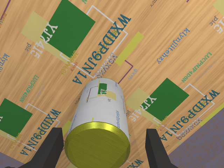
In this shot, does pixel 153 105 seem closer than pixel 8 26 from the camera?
No

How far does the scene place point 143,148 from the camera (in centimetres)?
32.6

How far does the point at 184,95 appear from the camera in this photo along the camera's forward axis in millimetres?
282

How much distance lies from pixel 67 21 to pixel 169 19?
5.48 inches

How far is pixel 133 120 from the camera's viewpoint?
302 millimetres

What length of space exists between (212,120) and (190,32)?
1345 millimetres

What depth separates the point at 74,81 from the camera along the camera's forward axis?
273 millimetres

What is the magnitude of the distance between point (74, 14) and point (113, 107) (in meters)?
0.137

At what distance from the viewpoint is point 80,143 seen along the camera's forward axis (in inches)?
6.52

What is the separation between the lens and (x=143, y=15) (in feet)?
0.771

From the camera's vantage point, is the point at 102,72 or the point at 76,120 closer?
the point at 76,120

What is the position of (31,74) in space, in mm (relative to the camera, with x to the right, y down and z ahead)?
(-125, -14, 269)

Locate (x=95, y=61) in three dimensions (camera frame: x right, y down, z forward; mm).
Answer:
(-25, -33, 260)

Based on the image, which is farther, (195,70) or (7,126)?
(7,126)

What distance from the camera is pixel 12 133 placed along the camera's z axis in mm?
312

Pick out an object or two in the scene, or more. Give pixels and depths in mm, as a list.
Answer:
- can (99, 127): 159 mm

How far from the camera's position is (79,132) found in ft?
0.528

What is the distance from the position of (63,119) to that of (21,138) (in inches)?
3.61
